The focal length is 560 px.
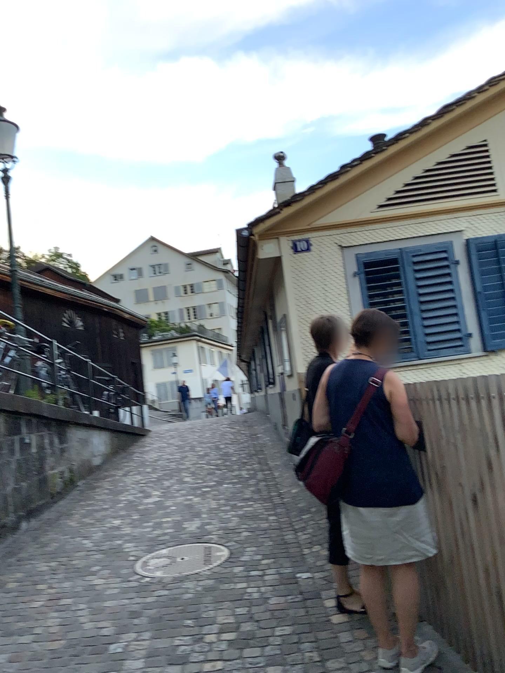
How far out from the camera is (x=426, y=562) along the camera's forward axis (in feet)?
8.62

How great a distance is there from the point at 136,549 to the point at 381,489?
2732 millimetres

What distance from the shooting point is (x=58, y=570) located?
414cm

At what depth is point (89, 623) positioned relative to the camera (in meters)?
3.26

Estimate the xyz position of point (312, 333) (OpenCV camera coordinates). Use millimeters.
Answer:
(345, 26, 3129)

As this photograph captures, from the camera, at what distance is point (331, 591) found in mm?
3363

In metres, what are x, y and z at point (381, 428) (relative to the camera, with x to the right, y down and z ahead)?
(0.58, 0.44, 2.50)

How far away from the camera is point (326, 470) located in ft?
8.17

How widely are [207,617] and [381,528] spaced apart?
1.34 m

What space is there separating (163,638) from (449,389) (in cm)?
204

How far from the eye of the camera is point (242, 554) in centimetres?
419

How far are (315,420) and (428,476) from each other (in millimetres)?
561

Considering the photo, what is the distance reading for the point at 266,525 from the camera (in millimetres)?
4887

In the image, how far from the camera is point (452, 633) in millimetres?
2441

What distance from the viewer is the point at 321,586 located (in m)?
3.49

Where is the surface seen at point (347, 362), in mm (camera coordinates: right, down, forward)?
(453, 158, 2639)
